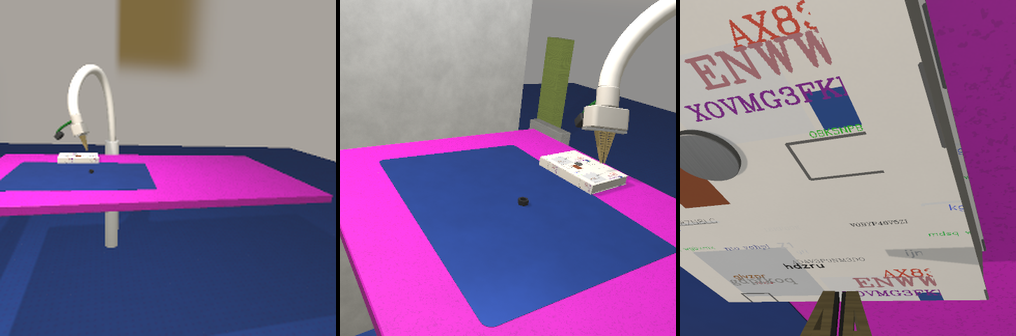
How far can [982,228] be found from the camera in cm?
17.2

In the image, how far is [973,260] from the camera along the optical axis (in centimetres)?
14.7

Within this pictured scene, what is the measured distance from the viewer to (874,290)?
17.8 cm

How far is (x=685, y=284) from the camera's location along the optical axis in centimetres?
26.5

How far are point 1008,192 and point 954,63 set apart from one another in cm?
6.0

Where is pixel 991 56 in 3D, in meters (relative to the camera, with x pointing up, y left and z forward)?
(0.028, -0.036, 0.110)

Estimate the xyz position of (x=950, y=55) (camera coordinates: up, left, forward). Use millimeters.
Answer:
(29, -26, 112)

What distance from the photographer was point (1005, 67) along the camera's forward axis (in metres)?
0.112

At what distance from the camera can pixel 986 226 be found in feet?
0.562

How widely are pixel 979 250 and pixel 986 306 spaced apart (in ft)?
0.254

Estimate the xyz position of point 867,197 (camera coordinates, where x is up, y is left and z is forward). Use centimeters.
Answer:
(-0.9, -0.6, 12.6)

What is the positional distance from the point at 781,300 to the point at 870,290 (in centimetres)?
4.7

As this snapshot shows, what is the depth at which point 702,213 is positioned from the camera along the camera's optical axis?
14.7 cm

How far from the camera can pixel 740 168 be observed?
0.122 metres

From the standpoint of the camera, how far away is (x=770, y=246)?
0.160m
